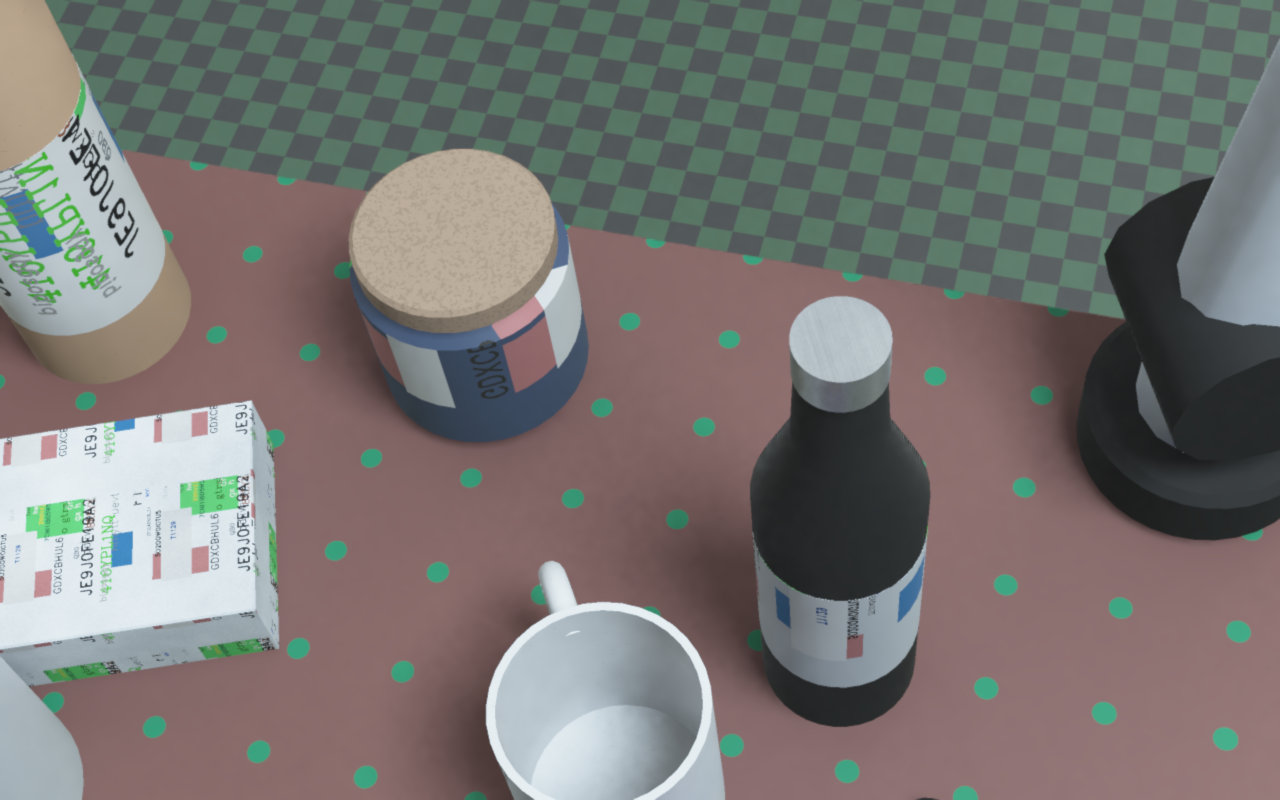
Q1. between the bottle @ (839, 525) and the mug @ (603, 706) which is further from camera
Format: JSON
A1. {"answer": "mug"}

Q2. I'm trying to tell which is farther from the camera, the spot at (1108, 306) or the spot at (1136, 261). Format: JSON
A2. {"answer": "spot at (1108, 306)"}

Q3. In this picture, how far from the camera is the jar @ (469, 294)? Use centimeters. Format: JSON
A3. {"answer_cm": 73.8}

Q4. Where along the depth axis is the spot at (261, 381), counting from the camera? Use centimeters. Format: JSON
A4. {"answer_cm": 84.4}

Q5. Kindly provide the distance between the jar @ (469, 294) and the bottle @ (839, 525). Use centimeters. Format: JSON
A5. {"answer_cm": 20.1}

